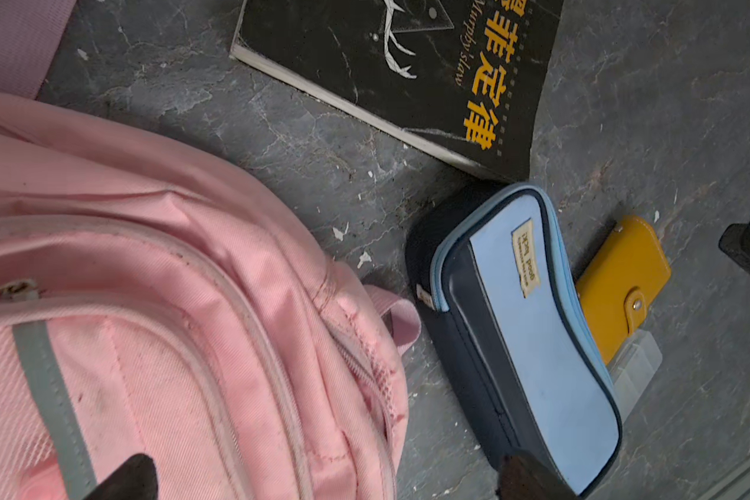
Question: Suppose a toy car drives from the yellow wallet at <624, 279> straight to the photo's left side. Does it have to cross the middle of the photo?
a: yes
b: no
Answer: a

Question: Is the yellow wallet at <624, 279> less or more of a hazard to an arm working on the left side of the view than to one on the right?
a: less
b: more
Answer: a

